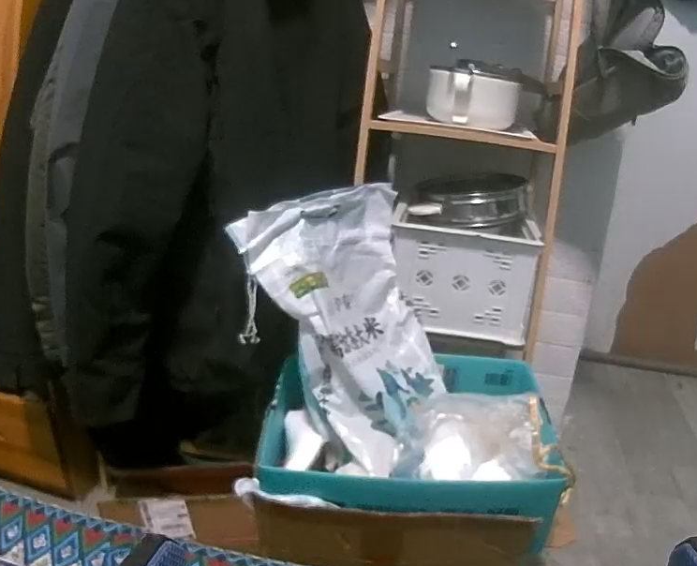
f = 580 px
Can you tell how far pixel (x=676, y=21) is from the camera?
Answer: Maybe 1318 mm.
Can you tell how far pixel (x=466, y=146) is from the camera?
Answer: Maybe 1070 mm.
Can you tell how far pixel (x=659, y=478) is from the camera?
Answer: Maybe 1151 mm.
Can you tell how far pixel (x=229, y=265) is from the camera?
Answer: Maybe 736 mm.
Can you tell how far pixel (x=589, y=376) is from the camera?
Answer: Maybe 1612 mm.
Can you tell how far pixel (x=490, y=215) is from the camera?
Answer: Maybe 929 mm.
